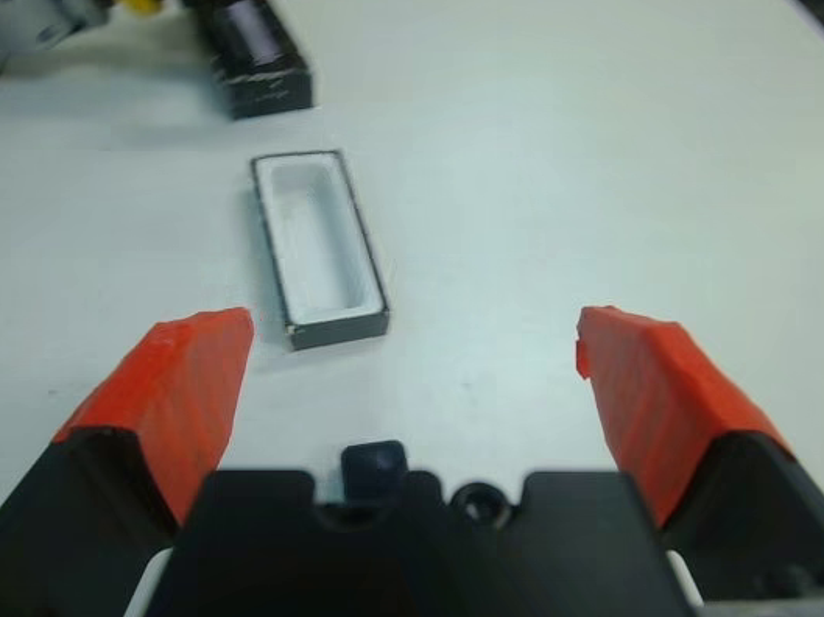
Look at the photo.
What gripper opening do I need for the shallow white-lined rectangular box near (316, 265)?
(A) 47 mm
(B) 20 mm
(C) 13 mm
(D) 31 mm
A
please estimate depth for the shallow white-lined rectangular box near (316, 265)
(A) 518 mm
(B) 238 mm
B
